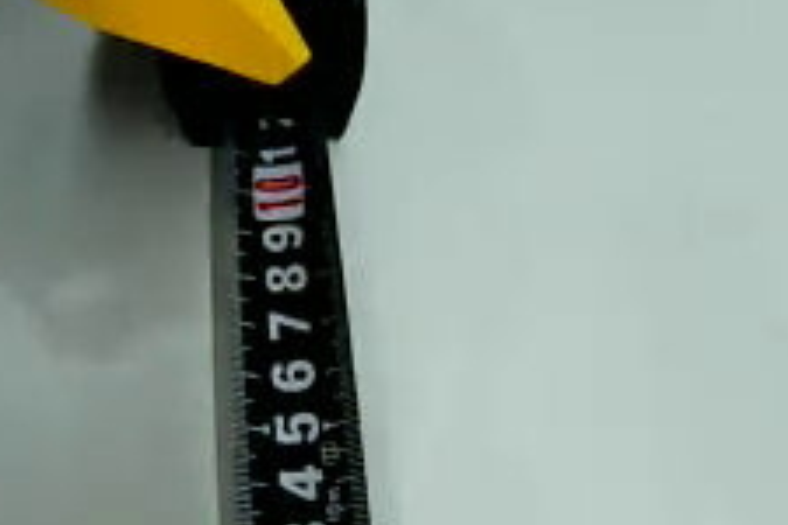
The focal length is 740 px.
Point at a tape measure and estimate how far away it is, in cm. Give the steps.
Location: (299, 449)
Edge pixels: (234, 422), (360, 414)
Size in the image = sqrt((360 - 234)^2 + (422 - 414)^2) = 126 px
Physical size ≈ 2.1 cm
Distance = focal length * physical size / size in the image = 740 * 2.1 / 126 = 12.3 cm
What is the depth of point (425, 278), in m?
0.159
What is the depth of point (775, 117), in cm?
17.5
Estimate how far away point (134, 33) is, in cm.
12.2
